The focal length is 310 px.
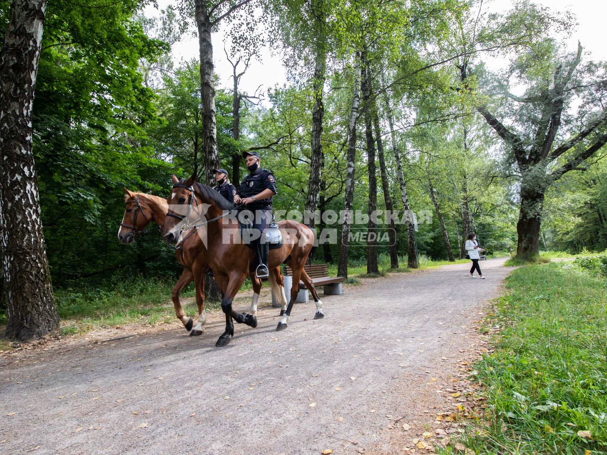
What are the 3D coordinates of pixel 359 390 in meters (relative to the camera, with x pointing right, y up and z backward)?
(0.60, -1.75, -3.37)

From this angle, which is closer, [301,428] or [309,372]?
[301,428]

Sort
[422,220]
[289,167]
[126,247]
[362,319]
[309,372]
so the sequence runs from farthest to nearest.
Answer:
1. [422,220]
2. [289,167]
3. [126,247]
4. [362,319]
5. [309,372]

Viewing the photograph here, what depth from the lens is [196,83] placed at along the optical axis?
18811mm

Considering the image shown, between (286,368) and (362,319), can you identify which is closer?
(286,368)

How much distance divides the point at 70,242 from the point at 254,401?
49.2 feet

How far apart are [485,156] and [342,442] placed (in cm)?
3327

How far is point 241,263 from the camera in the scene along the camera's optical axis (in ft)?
18.3

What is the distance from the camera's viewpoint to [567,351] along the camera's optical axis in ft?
11.6

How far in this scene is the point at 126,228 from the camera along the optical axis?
5538 mm

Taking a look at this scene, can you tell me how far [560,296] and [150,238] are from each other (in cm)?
1751

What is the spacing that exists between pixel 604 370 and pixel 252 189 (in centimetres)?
529

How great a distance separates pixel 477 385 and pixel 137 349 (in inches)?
199

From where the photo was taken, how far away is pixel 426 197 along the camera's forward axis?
27230 millimetres

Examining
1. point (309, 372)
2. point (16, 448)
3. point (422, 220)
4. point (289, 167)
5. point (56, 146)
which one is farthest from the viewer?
point (422, 220)

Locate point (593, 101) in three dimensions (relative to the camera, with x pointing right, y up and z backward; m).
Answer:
(16.40, 7.12, -18.25)

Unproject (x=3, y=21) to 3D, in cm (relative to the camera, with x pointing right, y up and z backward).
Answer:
(-861, 590, -880)

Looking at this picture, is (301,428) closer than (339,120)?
Yes

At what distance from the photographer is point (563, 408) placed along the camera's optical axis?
242 cm

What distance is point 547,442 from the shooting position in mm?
2124

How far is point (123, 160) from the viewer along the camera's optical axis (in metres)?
11.2

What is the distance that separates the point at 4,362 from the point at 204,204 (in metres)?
3.95

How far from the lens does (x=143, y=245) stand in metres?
16.7
